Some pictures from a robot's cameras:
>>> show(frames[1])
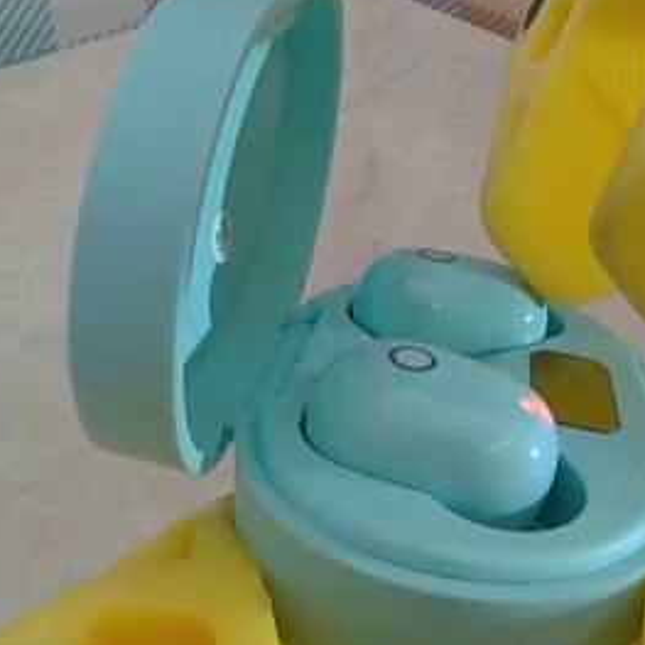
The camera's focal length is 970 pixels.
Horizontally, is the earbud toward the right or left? Right.
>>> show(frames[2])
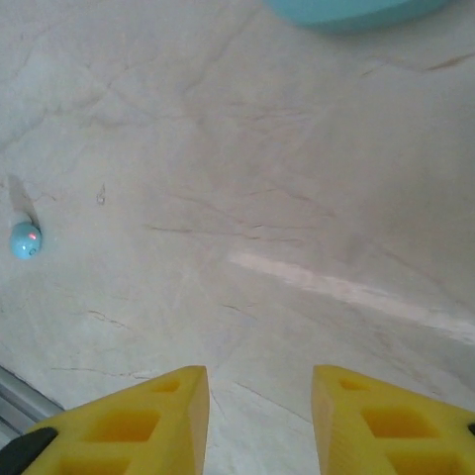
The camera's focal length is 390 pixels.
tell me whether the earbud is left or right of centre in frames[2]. Left.
